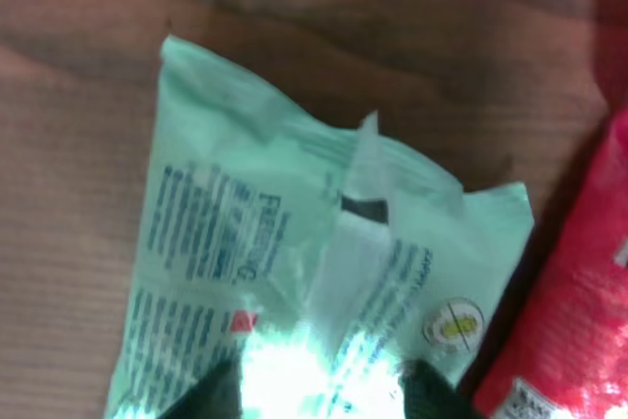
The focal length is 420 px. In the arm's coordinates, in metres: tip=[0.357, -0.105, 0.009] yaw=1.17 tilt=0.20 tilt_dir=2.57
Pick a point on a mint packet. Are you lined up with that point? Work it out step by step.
Mint packet: at (273, 264)
Where the gripper would land: (314, 378)
Offset right in the picture: about -0.009 m
Offset up in the picture: about 0.027 m
Picture right, in the arm's axes = (cos(yaw), sin(yaw)) = (cos(1.17), sin(1.17)) = (0.390, 0.921)
Picture up, in the arm's axes = (-sin(yaw), cos(yaw)) = (-0.921, 0.390)
Move = offset right * picture right + offset up * picture up = -0.009 * (0.390, 0.921) + 0.027 * (-0.921, 0.390) = (-0.028, 0.002) m
New position = tip + move = (0.357, -0.105) + (-0.028, 0.002) = (0.329, -0.103) m
Length of the move = sqrt((-0.028)^2 + 0.002^2) = 0.028 m
Lined up (within 0.02 m)? 0.028 >= 0.02, so no
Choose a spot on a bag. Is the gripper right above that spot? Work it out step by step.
Bag: at (606, 391)
Where the gripper would land: (314, 378)
Offset right in the picture: about 0.060 m
Offset up in the picture: about 0.004 m
Picture right, in the arm's axes = (cos(yaw), sin(yaw)) = (cos(1.17), sin(1.17)) = (0.390, 0.921)
Picture up, in the arm's axes = (-sin(yaw), cos(yaw)) = (-0.921, 0.390)
Move = offset right * picture right + offset up * picture up = 0.060 * (0.390, 0.921) + 0.004 * (-0.921, 0.390) = (0.020, 0.057) m
New position = tip + move = (0.357, -0.105) + (0.020, 0.057) = (0.377, -0.048) m
Length of the move = sqrt(0.020^2 + 0.057^2) = 0.060 m
Lined up (within 0.02 m)? 0.060 >= 0.02, so no
